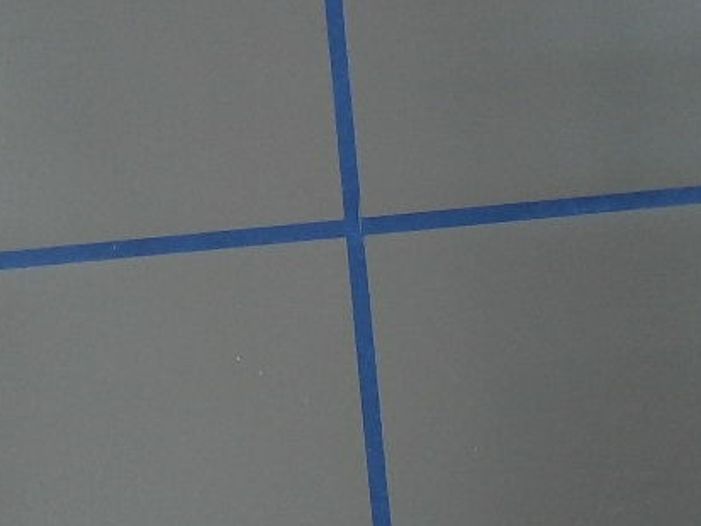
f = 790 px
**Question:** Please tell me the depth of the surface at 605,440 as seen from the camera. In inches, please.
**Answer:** Approximately 17 in.

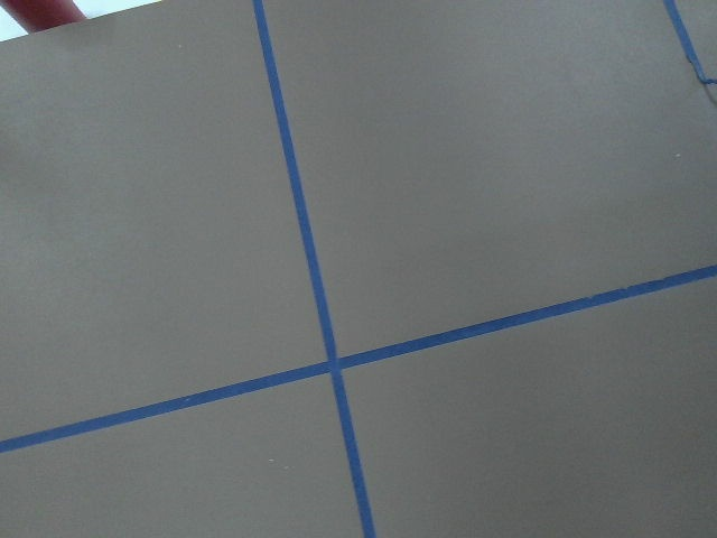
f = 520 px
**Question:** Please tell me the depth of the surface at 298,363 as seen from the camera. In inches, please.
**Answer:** Approximately 18 in.

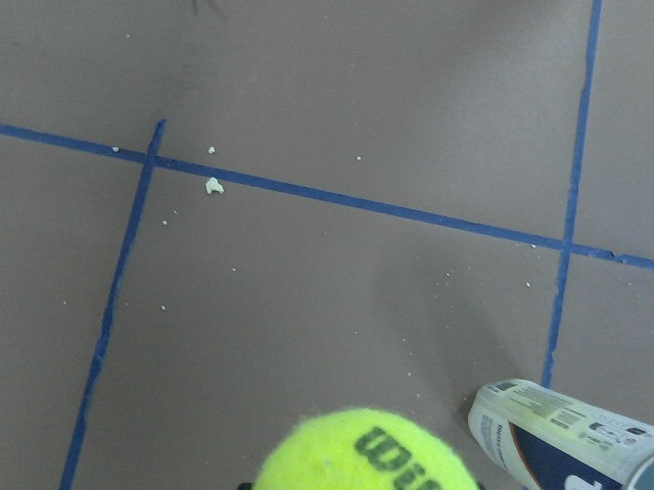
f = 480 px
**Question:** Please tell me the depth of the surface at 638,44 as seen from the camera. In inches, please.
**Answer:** Approximately 19 in.

